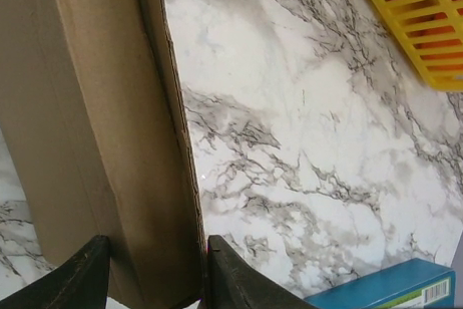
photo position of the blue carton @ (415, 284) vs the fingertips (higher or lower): lower
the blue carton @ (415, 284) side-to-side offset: right by 23.3 cm
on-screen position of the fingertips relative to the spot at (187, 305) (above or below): above
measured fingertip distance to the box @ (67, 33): 7.9 cm
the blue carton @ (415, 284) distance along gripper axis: 8.8 cm
